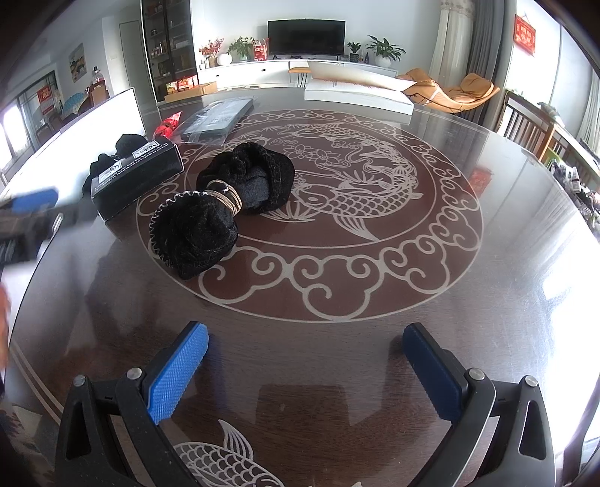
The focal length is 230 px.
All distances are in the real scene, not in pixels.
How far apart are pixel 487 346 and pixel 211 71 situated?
3.244 metres

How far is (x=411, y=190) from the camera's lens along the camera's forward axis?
0.617 ft

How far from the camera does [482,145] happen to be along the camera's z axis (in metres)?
0.299

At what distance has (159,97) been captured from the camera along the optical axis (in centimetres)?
217.4

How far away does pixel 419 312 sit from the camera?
0.394 feet

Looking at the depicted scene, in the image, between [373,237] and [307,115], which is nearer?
[373,237]

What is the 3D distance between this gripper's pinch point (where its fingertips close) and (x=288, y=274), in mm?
29

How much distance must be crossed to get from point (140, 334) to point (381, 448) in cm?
14.6

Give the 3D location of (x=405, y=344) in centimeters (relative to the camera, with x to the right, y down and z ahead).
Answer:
(5.1, 4.4, 10.3)

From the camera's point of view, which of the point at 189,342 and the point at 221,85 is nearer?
the point at 189,342

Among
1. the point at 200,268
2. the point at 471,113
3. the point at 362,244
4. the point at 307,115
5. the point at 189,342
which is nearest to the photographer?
the point at 189,342

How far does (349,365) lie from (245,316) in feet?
0.198

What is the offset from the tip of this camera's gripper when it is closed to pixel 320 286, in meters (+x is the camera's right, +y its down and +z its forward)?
(0.008, -0.020, 0.002)

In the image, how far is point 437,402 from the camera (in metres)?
0.063

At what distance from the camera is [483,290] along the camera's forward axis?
127 millimetres

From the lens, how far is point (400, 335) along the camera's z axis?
0.112 metres

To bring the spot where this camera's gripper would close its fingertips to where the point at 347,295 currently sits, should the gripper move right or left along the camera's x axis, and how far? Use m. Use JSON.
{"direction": "right", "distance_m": 0.023}

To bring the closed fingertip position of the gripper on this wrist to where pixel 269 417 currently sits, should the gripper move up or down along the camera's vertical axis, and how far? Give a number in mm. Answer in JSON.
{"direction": "down", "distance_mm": 38}

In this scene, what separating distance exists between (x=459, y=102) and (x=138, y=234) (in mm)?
2182

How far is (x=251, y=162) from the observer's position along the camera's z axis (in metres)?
0.145

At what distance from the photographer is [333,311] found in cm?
12.2

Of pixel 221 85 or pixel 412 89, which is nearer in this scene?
pixel 412 89

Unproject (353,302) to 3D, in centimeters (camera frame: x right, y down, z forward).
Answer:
(2.7, 2.5, 12.5)

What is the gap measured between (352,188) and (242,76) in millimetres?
2905

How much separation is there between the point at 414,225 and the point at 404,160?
0.341 feet

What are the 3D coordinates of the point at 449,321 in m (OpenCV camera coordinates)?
(0.088, 0.038, 0.116)

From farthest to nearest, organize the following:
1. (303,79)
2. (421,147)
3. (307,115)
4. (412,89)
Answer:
1. (303,79)
2. (412,89)
3. (307,115)
4. (421,147)
